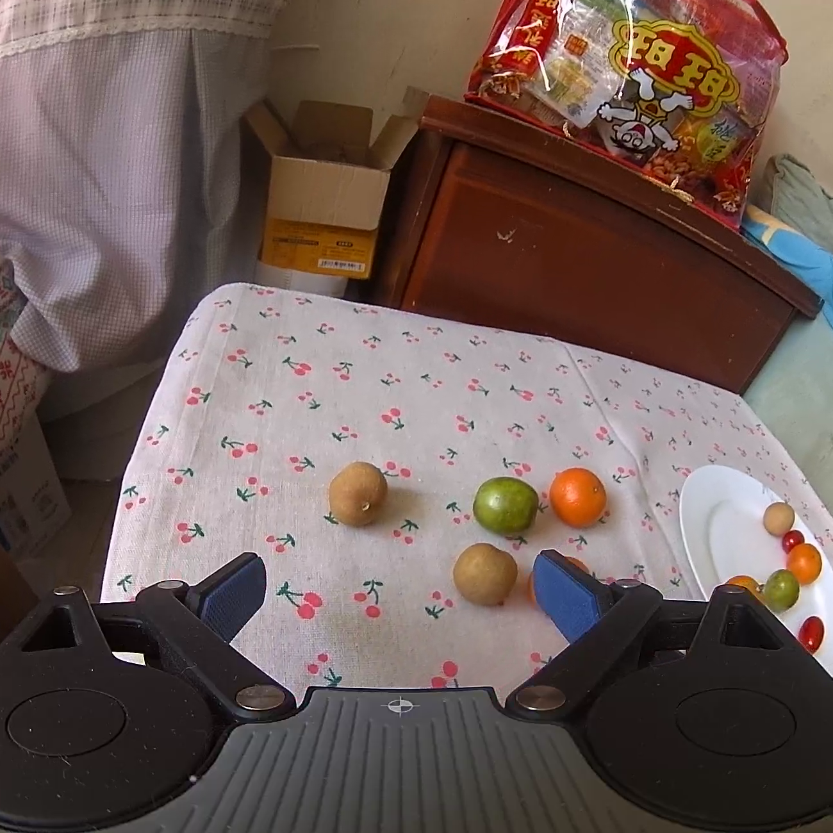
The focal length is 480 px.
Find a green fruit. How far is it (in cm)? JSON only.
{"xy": [505, 504], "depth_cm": 22.1}
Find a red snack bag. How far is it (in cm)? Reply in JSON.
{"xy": [669, 88], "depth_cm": 35.0}
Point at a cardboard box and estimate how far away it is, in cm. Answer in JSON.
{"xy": [328, 177], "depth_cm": 43.7}
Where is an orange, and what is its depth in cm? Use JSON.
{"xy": [577, 496], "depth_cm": 24.2}
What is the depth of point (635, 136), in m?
0.42
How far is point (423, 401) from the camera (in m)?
0.30
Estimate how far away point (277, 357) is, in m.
0.29
